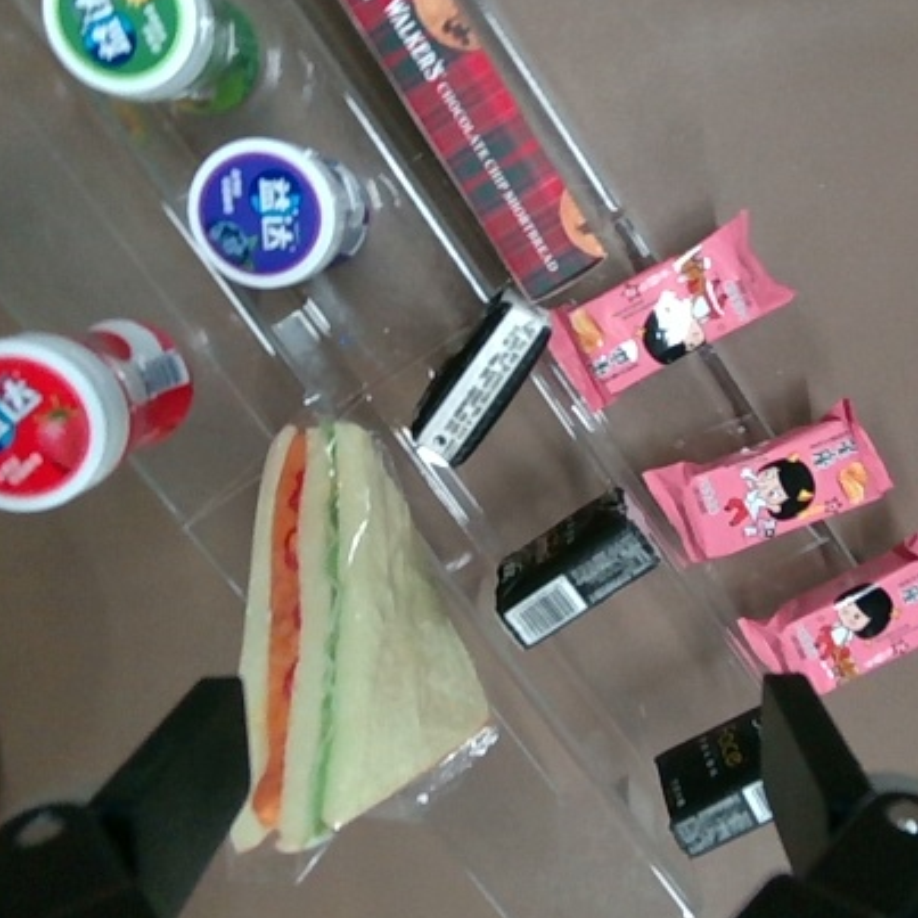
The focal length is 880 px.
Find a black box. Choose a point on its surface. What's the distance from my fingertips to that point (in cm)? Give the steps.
Where the fingertips would meet: at (512, 683), depth ≈ 15.5 cm
Black box: at (711, 784), depth ≈ 41.4 cm
Ahead = object depth − fingertip depth = 41.4 − 15.5 = 25.9 cm
Right of the fingertips ≈ 7.8 cm
Down from the fingertips ≈ 13.8 cm
Distance = √(ahead² + right² + down²) = √(25.9² + 7.8² + 13.8²) = 30.4 cm
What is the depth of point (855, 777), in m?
0.107
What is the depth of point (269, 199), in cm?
32.1
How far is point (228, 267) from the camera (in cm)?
32.6
